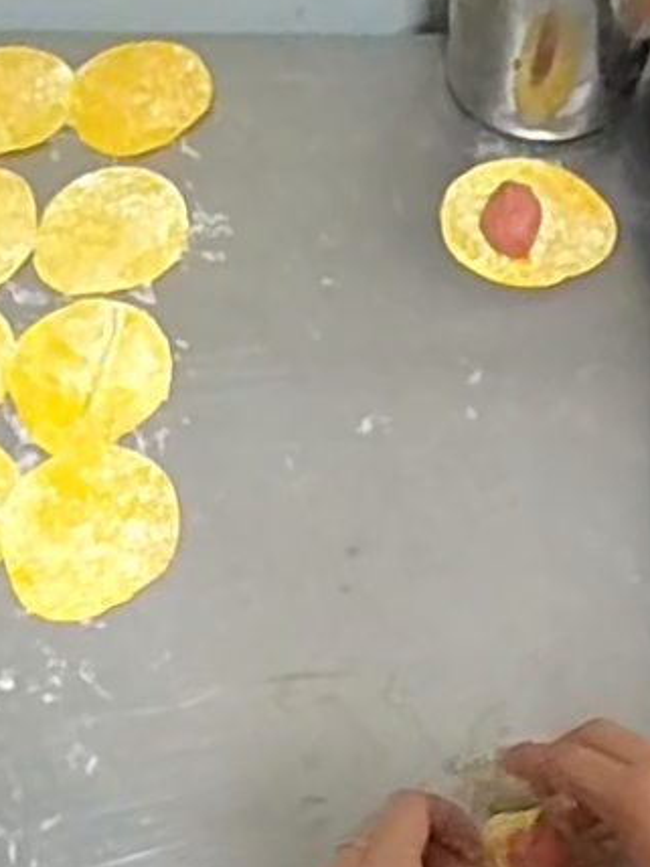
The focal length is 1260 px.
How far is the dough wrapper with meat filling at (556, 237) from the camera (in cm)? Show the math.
Edges: (438, 219), (617, 219)
Physical size: about 9.5 cm
Apparent size = 617 - 438 = 179 px
Distance from the camera = focal length * physical size / apparent size = 1260 * 9.5 / 179 = 66.9 cm
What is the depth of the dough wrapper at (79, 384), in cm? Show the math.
Edges: (6, 376), (172, 375)
Physical size: about 8.4 cm
Apparent size = sqrt((172 - 6)^2 + (376 - 375)^2) = 166 px
Distance from the camera = focal length * physical size / apparent size = 1260 * 8.4 / 166 = 63.8 cm
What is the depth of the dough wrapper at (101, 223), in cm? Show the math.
Edges: (36, 233), (189, 232)
Physical size: about 8.3 cm
Apparent size = sqrt((189 - 36)^2 + (233 - 232)^2) = 153 px
Distance from the camera = focal length * physical size / apparent size = 1260 * 8.3 / 153 = 68.4 cm
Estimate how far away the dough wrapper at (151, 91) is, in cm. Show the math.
Edges: (71, 99), (213, 99)
Physical size: about 8.3 cm
Apparent size = 213 - 71 = 142 px
Distance from the camera = focal length * physical size / apparent size = 1260 * 8.3 / 142 = 73.6 cm
